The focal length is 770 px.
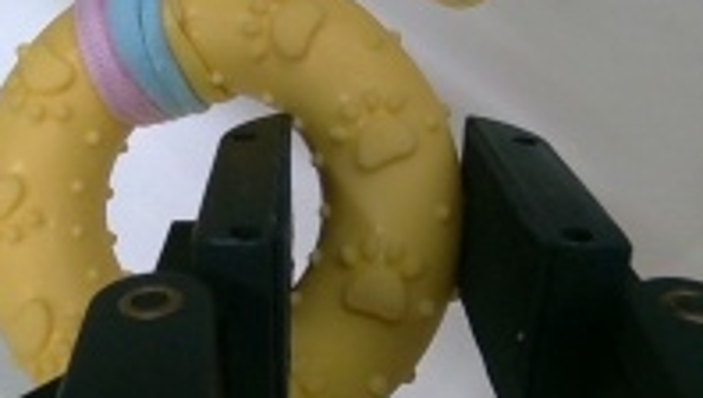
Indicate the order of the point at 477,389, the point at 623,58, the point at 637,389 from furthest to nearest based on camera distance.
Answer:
the point at 477,389
the point at 623,58
the point at 637,389

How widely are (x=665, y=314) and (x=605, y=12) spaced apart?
0.411 feet

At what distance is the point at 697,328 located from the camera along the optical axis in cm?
6.9

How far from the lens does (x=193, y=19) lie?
3.66 inches

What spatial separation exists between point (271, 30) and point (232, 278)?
1.32 inches

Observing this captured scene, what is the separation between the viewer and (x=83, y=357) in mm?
63

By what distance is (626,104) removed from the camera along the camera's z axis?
199mm

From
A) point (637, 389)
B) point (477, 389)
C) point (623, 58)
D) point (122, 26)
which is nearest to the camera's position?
point (637, 389)

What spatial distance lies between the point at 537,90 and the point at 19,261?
6.29 inches

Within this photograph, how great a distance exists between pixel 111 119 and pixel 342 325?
0.04 metres

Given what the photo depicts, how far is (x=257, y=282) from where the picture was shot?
0.07 m

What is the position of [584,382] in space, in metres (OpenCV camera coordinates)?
(0.023, 0.018, 0.079)

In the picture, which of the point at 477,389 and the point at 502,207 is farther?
the point at 477,389

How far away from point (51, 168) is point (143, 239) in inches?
5.71

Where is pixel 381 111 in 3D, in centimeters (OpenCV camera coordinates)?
(0.4, -1.1, 9.3)

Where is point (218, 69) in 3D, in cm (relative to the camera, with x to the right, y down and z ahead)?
(-1.7, -1.6, 9.5)

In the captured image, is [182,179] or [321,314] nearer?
[321,314]

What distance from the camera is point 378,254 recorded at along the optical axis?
93 millimetres

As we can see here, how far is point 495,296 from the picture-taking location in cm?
8.7

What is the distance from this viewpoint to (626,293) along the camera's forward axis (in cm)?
7.5

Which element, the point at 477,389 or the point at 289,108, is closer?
the point at 289,108

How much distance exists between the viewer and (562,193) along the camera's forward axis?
8.4 cm

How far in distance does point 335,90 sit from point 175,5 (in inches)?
0.88
